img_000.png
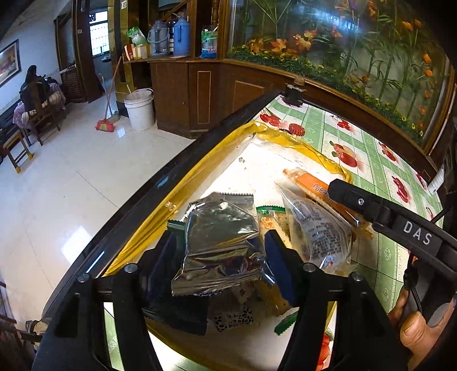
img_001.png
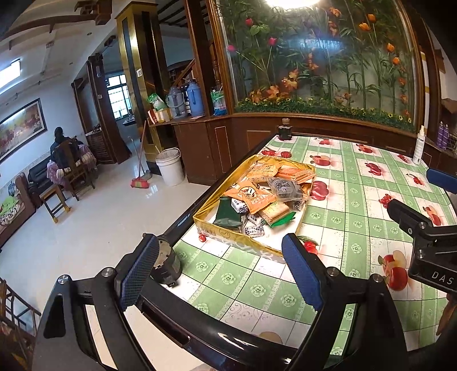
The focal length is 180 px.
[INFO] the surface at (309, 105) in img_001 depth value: 121.2 cm
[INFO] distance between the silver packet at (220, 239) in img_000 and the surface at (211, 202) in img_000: 4.3 cm
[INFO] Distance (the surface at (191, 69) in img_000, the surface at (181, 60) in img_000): 11.3 cm
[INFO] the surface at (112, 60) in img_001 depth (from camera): 334.0 cm
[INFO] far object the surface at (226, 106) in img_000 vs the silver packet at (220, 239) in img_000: the surface at (226, 106) in img_000
